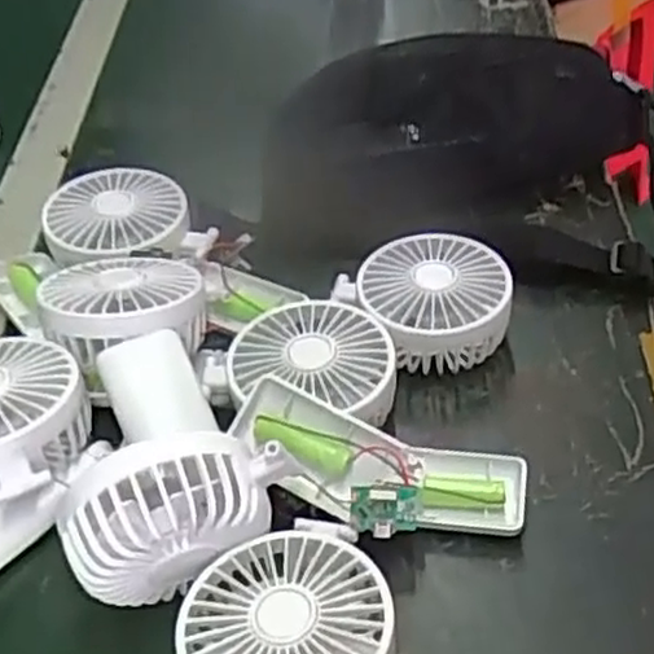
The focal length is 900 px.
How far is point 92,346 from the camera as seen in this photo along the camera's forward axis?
48.0 centimetres

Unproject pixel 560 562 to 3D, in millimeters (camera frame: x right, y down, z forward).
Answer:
(112, 113, 417)

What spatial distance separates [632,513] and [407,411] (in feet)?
0.453

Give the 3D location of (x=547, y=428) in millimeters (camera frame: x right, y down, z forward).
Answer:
(120, 55, 478)

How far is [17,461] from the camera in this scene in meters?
0.432

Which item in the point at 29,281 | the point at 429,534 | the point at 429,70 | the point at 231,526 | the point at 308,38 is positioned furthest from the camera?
the point at 308,38

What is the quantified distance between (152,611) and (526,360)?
251 mm

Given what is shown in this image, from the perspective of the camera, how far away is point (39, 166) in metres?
0.690

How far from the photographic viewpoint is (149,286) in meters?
0.501

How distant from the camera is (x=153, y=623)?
398mm

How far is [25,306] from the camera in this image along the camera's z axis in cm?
55.8

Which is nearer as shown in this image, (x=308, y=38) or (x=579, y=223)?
(x=579, y=223)

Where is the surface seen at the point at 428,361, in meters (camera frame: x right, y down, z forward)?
(0.058, 0.020, 0.511)

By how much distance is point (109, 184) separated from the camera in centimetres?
59.8

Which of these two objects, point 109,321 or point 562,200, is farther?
point 562,200

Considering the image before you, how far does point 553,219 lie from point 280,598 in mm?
355

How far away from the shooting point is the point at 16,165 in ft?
2.250

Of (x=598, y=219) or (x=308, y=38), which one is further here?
(x=308, y=38)

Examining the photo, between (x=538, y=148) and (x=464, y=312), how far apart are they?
181mm

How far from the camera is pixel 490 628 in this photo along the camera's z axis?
39.6 cm

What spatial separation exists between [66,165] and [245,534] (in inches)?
15.77

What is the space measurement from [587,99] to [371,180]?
0.543 ft

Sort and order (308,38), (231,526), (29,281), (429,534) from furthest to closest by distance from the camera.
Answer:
(308,38) → (29,281) → (429,534) → (231,526)
